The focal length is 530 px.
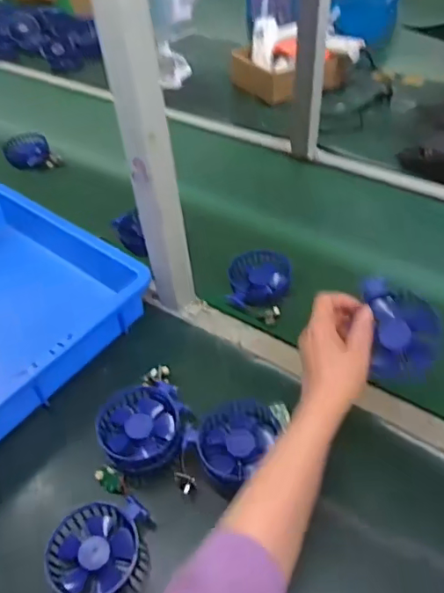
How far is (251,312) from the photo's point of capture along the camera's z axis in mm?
733

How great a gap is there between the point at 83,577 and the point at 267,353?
34.0 cm

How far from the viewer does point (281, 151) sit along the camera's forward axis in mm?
1034

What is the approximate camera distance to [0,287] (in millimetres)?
881

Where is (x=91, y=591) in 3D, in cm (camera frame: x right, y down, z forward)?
(-12.6, 28.5, 51.9)

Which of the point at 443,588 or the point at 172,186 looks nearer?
the point at 443,588

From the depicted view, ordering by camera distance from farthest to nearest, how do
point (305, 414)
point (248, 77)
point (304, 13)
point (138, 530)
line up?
1. point (248, 77)
2. point (304, 13)
3. point (138, 530)
4. point (305, 414)

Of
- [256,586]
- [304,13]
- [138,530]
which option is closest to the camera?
[256,586]

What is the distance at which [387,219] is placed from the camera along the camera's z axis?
0.88 meters

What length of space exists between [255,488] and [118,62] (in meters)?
0.41

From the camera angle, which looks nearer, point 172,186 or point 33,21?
point 172,186

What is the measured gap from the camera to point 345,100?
1148 mm

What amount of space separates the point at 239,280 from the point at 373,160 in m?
0.45

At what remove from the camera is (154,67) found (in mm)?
525

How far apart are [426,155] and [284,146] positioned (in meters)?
0.26

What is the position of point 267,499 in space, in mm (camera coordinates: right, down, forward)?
(39, 173, 459)

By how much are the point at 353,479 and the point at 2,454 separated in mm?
406

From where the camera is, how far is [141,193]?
2.061 feet

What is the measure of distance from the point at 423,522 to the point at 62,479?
0.41 m

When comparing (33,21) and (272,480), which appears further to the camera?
(33,21)

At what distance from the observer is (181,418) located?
60.2 cm

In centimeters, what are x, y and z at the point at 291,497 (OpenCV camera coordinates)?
(6.0, 17.5, 46.9)

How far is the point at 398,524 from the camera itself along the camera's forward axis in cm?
54.8
